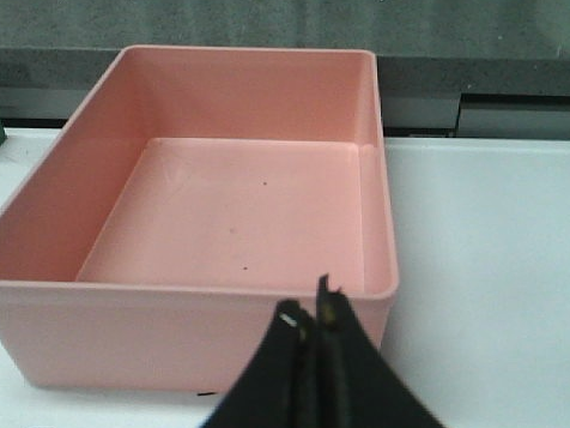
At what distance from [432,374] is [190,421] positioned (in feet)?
0.512

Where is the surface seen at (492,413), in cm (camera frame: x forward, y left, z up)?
(36.8, -12.8, -12.2)

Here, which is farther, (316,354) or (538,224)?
(538,224)

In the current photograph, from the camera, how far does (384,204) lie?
1.191 ft

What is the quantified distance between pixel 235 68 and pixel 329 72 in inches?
3.58

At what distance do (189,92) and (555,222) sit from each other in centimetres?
35.9

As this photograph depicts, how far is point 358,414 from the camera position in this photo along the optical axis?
76 mm

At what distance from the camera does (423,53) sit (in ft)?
1.865

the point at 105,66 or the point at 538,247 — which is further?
the point at 105,66

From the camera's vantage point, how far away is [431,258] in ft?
1.557

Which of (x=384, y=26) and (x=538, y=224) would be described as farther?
(x=384, y=26)

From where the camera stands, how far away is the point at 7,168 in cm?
58.7

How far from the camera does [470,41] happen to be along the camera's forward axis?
0.588m

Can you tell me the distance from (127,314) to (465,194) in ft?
1.102

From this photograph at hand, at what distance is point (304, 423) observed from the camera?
0.282ft

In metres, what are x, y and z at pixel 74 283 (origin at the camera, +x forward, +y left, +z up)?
(0.318, 0.110, -0.036)

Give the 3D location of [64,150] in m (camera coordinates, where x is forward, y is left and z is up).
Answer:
(0.438, 0.162, 0.047)

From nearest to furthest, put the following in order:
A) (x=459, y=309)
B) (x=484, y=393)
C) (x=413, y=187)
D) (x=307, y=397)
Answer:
(x=307, y=397) → (x=484, y=393) → (x=459, y=309) → (x=413, y=187)

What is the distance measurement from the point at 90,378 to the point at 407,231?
271 millimetres

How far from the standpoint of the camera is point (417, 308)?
434mm

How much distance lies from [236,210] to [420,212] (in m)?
0.163

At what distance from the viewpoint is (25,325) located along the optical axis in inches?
13.48

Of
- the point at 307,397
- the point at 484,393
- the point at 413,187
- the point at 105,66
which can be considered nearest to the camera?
the point at 307,397
